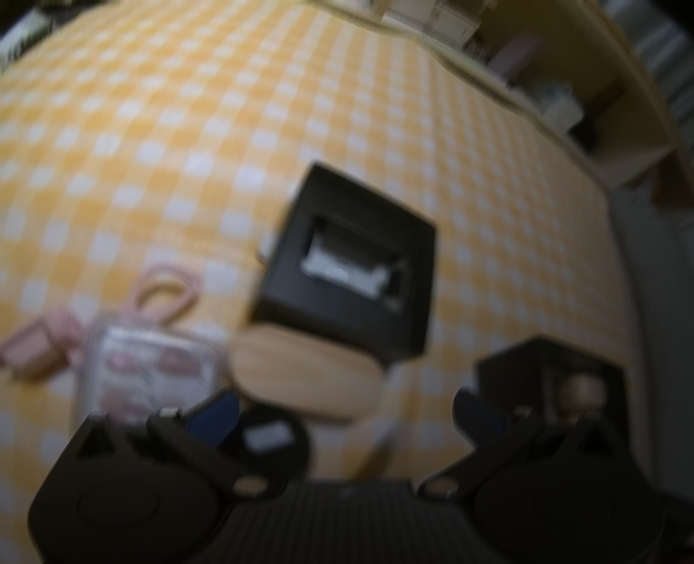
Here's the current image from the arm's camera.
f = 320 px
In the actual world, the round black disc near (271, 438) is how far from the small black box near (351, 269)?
12.0 cm.
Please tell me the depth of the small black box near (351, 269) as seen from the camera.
21.4 cm.
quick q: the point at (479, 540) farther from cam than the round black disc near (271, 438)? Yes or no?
No.
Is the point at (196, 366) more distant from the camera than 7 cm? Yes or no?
Yes.
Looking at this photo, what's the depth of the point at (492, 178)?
33.9 cm.
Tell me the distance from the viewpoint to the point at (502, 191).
34.1 cm.
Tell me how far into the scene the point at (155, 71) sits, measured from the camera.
18.5 cm.
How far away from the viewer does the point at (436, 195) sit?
28.1 cm.
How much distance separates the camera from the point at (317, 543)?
4.5 cm.
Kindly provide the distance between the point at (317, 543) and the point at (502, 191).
40.3 cm.
